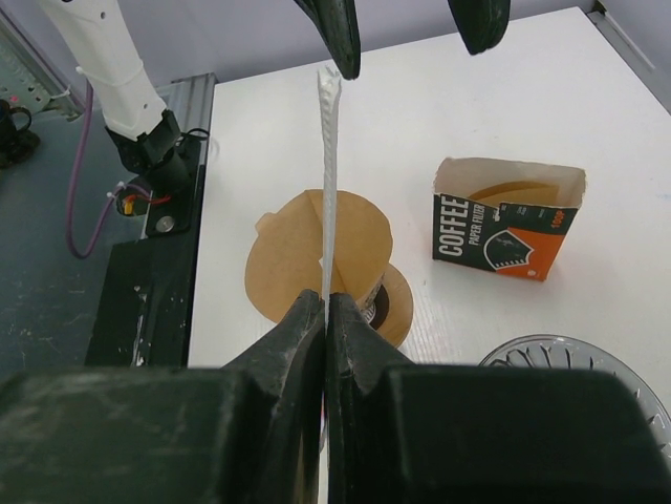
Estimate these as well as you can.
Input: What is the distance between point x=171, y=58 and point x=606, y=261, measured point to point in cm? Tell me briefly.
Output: About 80.6 cm.
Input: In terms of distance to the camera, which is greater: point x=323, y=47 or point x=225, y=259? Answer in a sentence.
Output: I think point x=323, y=47.
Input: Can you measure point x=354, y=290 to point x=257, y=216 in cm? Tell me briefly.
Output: Looks like 31.4 cm.
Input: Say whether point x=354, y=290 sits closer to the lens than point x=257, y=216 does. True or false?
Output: true
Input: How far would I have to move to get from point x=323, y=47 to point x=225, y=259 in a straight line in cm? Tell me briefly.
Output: About 48.0 cm apart.
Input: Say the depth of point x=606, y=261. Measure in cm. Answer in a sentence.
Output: It's roughly 48.1 cm from the lens.
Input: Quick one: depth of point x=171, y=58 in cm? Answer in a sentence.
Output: I'd estimate 79.2 cm.
